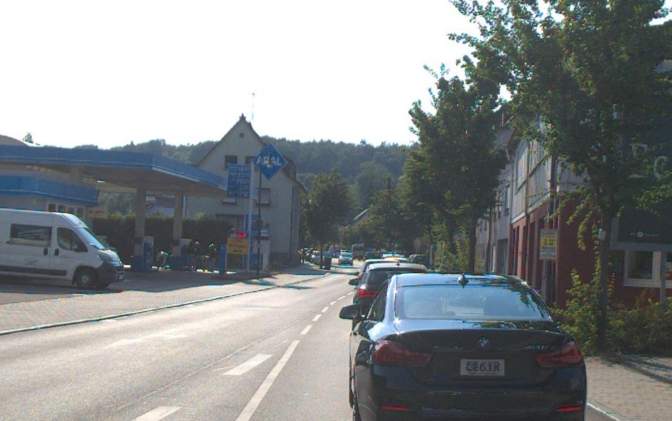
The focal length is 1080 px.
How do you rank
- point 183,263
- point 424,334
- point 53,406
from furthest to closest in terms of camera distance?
point 183,263, point 53,406, point 424,334

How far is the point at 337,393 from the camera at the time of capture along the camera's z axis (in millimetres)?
12311

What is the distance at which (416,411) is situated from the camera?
7.37m

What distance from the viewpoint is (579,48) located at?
16049 millimetres

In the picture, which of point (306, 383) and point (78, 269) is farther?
point (78, 269)

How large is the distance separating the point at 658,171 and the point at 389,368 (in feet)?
41.9

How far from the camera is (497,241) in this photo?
185 feet

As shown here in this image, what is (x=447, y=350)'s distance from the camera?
7412mm

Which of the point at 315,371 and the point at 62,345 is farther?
the point at 62,345

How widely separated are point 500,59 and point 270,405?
9.29 m

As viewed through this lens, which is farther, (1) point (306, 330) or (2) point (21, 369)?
(1) point (306, 330)

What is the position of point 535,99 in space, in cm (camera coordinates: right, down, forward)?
(329, -174, 1784)

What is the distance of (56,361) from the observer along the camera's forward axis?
15.5 meters

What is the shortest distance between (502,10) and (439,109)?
58.0ft

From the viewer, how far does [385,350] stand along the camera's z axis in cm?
772

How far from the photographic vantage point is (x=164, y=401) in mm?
11332

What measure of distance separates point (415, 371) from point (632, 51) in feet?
29.0

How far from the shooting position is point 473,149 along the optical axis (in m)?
35.0

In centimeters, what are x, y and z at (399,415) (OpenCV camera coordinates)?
(44, 135, 743)

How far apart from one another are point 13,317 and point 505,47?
12397mm

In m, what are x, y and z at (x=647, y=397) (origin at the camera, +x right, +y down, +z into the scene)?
(3.48, 1.99, 11.86)

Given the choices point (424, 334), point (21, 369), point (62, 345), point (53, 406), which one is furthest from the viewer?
point (62, 345)

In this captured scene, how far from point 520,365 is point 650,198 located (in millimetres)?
12356
